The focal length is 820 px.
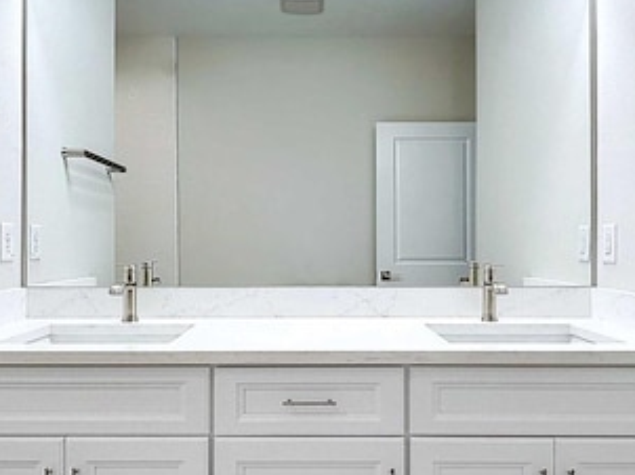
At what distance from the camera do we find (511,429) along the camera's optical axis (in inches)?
69.3

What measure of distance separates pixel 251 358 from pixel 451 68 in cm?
115

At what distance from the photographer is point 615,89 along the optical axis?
2.28 m

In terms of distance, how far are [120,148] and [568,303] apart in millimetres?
1402

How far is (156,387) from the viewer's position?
5.76 feet

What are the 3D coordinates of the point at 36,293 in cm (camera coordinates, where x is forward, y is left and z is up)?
(238, 82, -16)

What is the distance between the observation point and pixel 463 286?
246 cm

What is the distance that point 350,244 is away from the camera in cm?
246

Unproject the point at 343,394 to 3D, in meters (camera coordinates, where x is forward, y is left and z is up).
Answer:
(1.77, -0.06, -0.34)

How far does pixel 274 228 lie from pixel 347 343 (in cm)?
68

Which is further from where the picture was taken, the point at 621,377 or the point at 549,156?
the point at 549,156

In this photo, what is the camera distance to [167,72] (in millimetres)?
2459

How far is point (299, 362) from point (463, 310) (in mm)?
843

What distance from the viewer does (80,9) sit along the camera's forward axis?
2.45 meters

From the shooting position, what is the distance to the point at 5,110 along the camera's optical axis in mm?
2278

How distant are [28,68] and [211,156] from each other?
59cm

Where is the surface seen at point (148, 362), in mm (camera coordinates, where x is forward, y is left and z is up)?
(1741, 360, -266)

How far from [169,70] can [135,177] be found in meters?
0.34

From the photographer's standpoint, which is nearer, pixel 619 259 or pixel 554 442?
pixel 554 442

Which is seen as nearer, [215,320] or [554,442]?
[554,442]

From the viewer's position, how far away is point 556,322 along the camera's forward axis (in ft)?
7.58
